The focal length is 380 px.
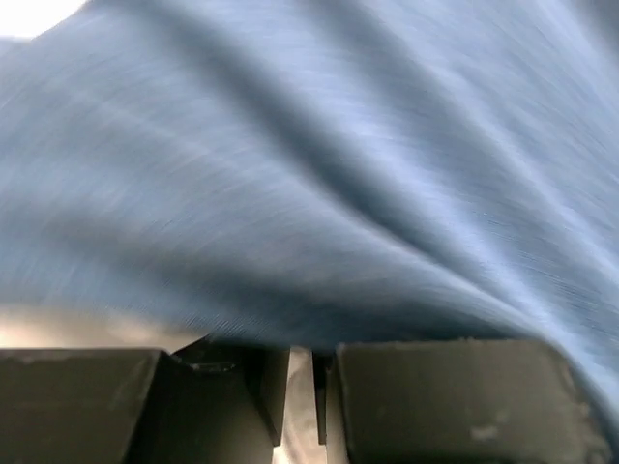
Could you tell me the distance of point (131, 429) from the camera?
33 mm

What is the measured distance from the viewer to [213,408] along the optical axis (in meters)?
0.054

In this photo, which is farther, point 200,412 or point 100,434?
point 200,412

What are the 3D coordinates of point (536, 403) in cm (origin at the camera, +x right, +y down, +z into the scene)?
(1.9, 1.4, 3.1)

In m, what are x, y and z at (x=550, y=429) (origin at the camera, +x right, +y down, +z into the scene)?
(0.019, 0.016, 0.030)

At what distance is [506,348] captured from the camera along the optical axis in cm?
3.5

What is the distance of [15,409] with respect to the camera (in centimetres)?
3.1

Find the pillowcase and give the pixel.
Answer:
[309,174]

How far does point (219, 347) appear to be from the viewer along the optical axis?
77mm

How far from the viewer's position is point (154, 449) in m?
0.038

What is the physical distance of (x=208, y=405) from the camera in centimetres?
5.2

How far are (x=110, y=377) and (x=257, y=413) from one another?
0.173ft

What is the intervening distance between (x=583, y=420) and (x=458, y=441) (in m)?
0.011

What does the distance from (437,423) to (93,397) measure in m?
0.029

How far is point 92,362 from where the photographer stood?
0.111 feet
